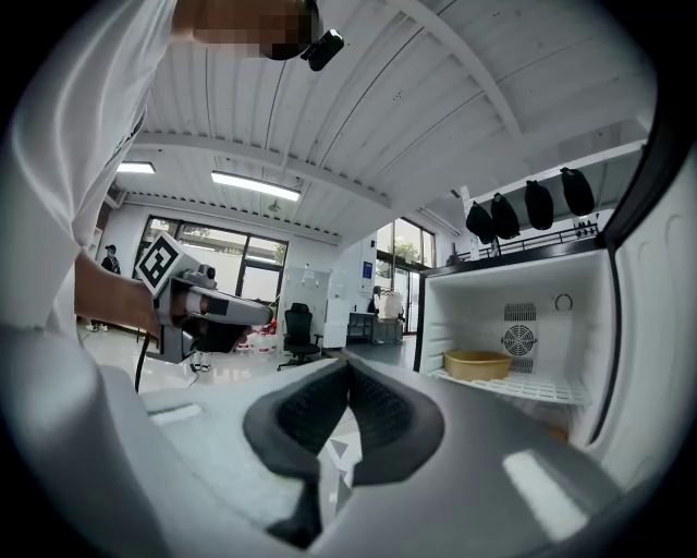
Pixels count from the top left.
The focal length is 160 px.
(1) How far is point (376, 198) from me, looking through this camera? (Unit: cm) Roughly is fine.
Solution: 237 cm.
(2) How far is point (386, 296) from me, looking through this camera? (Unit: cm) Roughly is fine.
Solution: 438 cm.
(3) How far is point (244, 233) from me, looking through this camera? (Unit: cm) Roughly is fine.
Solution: 326 cm.
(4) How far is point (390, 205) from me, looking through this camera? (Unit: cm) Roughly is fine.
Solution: 250 cm.
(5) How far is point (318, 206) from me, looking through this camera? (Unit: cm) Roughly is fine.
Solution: 285 cm.
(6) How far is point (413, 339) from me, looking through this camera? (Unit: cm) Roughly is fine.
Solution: 449 cm.
